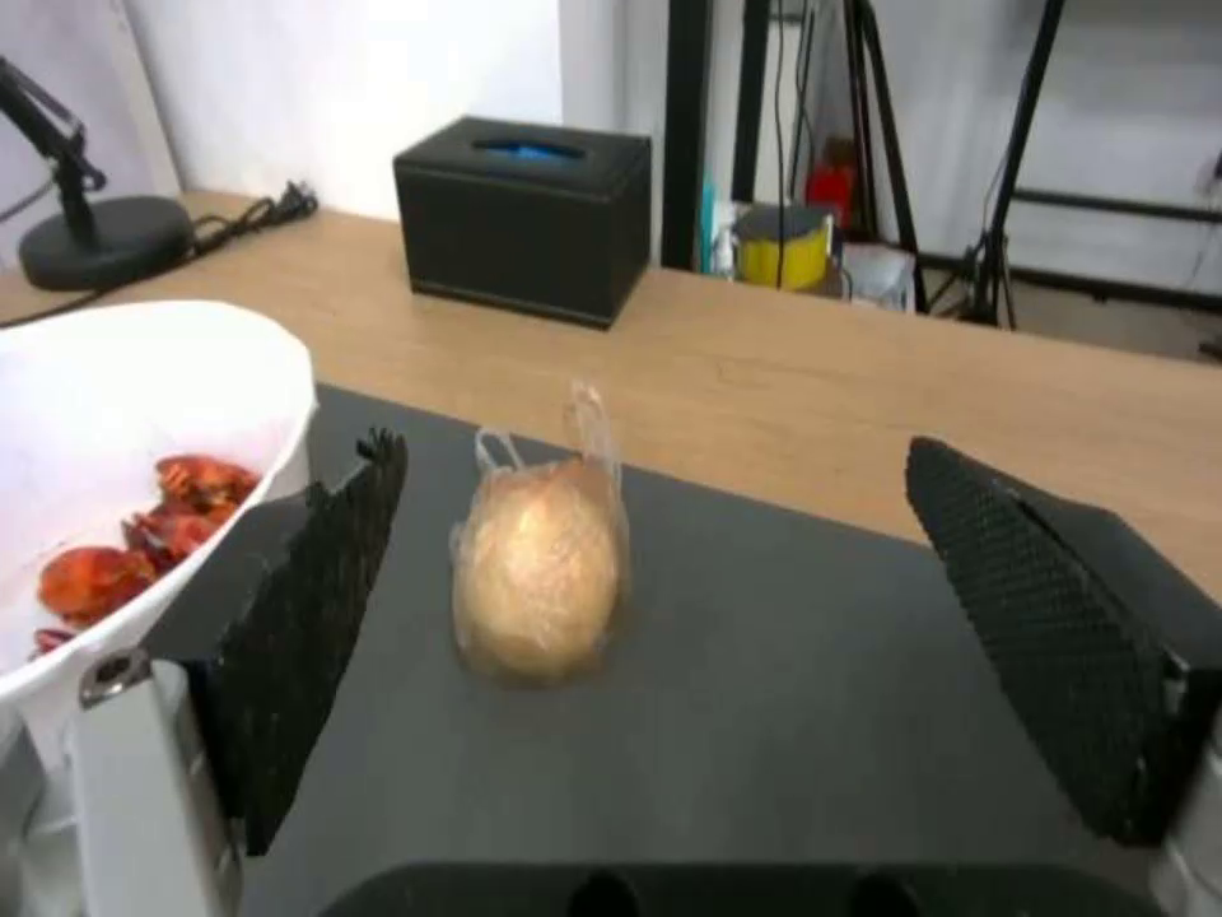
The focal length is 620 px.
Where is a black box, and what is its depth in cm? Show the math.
Pixel: (528, 218)
Edges: (398, 207), (649, 235)
Span in pixels = sqrt((649 - 398)**2 + (235 - 207)**2) = 253 px
Actual span ~ 22.3 cm
Distance from the camera = focal length * actual span / span in pixels = 620 * 22.3 / 253 = 54.6 cm
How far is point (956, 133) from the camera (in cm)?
238.2
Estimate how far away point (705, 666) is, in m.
0.298
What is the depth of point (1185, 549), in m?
0.341
